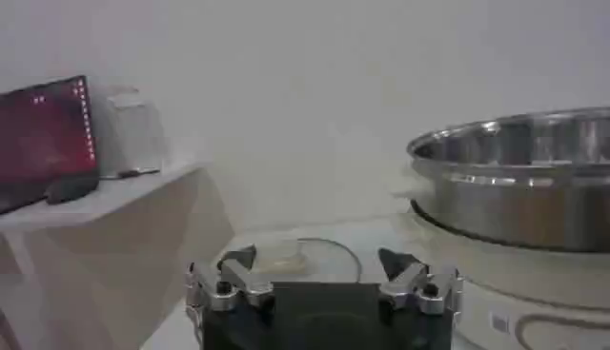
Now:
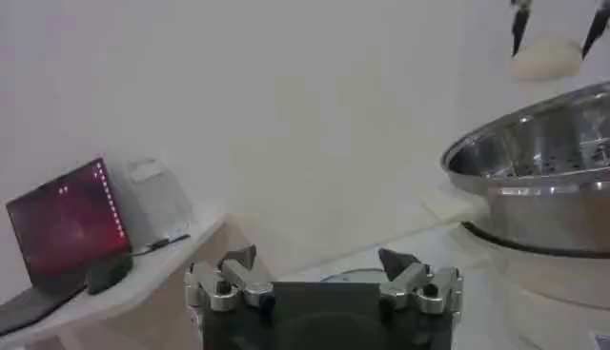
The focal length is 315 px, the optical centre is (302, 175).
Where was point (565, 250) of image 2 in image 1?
[485, 237]
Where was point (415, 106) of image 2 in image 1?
[402, 97]
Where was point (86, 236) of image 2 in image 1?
[54, 151]
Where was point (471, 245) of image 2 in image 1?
[413, 224]
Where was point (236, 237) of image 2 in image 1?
[206, 184]
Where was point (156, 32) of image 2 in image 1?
out of view
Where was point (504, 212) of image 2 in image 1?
[449, 197]
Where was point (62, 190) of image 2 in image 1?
[37, 100]
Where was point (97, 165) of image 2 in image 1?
[79, 82]
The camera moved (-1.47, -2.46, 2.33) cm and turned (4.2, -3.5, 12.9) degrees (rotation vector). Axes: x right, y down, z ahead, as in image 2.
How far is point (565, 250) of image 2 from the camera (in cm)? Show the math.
In image 1: (485, 237)
Lens distortion: small
Without the rotation = (485, 237) rotated by (-4.2, 3.5, -12.9) degrees = (527, 217)
Shift in x = 527 - 565 = -38 px
Pixels from centre = 527 - 302 = 225 px
Depth = (focal length * move right - pixels from centre * move ahead) / shift = (315 * (-1.47) - 225 * 2.33) / (-38) = (-463.05 - 524.25) / (-38) = -987.3 / (-38) = 26.0 cm
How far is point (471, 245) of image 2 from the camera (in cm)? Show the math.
In image 1: (413, 224)
Lens distortion: small
Without the rotation = (413, 224) rotated by (-4.2, 3.5, -12.9) degrees = (448, 220)
Shift in y = 220 - 245 = -25 px
Pixels from centre = 220 - 175 = 45 px
Depth = (focal length * move down - pixels from centre * move ahead) / shift = (315 * (-2.46) - 45 * 2.33) / (-25) = (-774.9 - 104.85) / (-25) = -879.75 / (-25) = 35.2 cm
